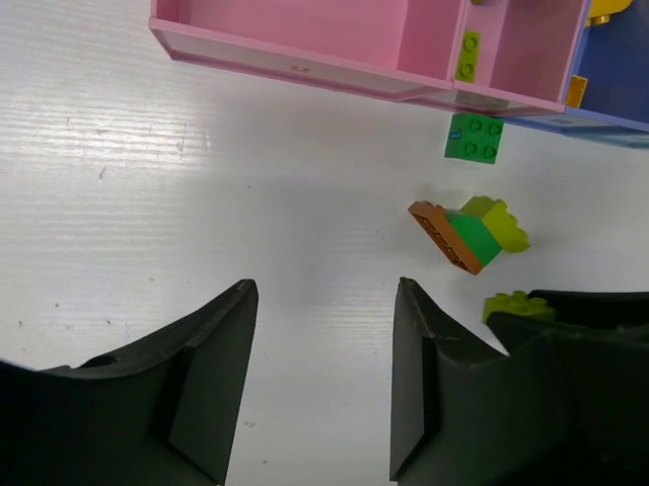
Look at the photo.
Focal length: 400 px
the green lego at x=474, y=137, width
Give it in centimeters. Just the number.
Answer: 3.6
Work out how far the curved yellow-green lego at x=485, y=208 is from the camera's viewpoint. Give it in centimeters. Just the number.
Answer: 29.1
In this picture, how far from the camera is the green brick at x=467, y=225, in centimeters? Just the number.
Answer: 28.2
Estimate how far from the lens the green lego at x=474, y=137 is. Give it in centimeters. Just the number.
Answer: 28.0
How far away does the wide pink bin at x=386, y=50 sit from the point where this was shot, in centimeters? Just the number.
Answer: 26.7
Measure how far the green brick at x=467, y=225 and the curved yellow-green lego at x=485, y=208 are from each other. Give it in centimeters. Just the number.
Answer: 2.3
